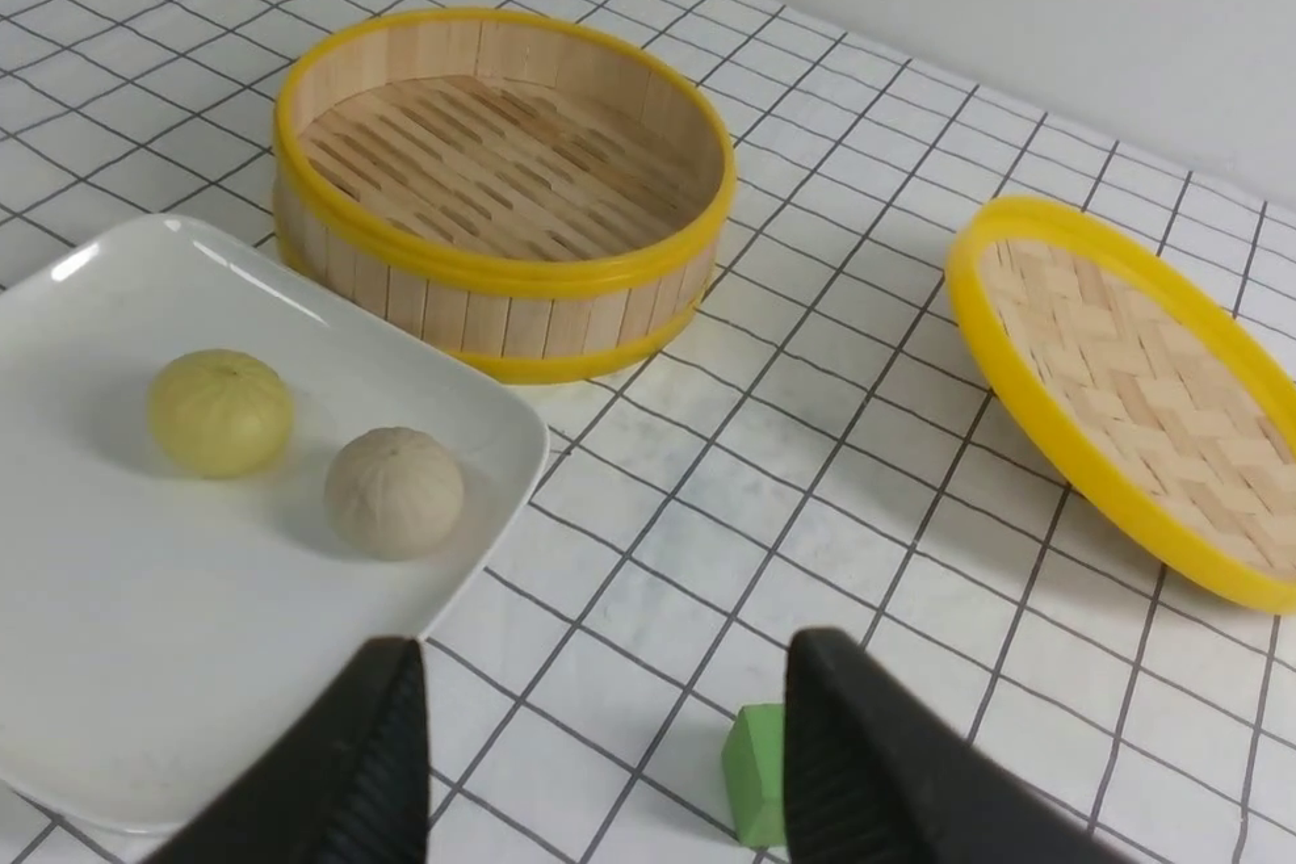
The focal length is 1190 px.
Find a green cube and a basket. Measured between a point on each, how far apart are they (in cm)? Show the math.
Green cube: at (755, 734), depth ≈ 38.8 cm
Basket: at (504, 156), depth ≈ 61.7 cm
Difference in the image plane ≈ 25.4 cm
Depth difference = 61.7 − 38.8 = 22.9 cm
Distance = √(difference in the image plane² + depth difference²) = √(25.4² + 22.9²) = 34.2 cm
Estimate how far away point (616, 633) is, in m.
0.452
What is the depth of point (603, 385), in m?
0.547
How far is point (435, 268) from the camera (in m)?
0.502
